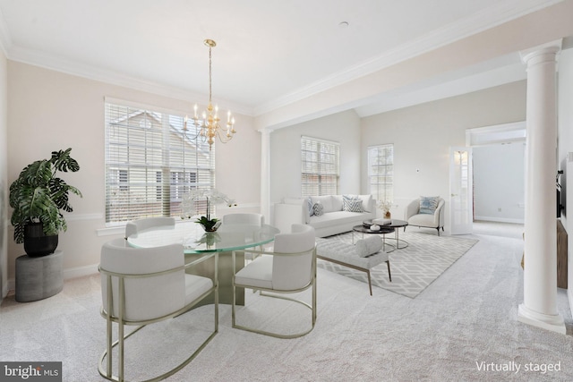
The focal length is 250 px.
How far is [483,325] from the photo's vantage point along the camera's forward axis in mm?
2254

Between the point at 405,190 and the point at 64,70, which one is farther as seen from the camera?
the point at 405,190

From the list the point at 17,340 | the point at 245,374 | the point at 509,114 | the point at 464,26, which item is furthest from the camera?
the point at 509,114

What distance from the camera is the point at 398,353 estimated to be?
1883 mm

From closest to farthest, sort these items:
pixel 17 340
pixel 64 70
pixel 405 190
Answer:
pixel 17 340 < pixel 64 70 < pixel 405 190

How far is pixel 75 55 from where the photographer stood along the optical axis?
10.5 feet

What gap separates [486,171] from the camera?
8.47 meters

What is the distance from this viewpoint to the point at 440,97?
672 cm

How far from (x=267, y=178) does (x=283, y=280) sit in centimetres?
352

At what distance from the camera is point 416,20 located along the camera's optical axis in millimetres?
2512

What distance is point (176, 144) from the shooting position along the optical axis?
174 inches

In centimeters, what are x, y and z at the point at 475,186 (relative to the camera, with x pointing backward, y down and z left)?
(-868, -15, -646)

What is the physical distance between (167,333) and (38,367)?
32.4 inches

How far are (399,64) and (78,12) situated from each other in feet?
11.2

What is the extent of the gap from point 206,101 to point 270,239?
341cm

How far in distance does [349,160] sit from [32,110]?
7.09 meters

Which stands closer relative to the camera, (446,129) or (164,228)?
(164,228)

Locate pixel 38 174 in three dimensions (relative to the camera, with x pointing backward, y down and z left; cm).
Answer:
(-275, -18, 269)

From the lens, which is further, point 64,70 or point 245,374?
point 64,70

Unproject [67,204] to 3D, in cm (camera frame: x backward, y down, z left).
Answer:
(-313, 17, 269)

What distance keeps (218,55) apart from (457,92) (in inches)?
243

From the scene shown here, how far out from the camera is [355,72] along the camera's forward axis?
11.4 ft

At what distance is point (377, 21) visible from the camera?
2.53 meters
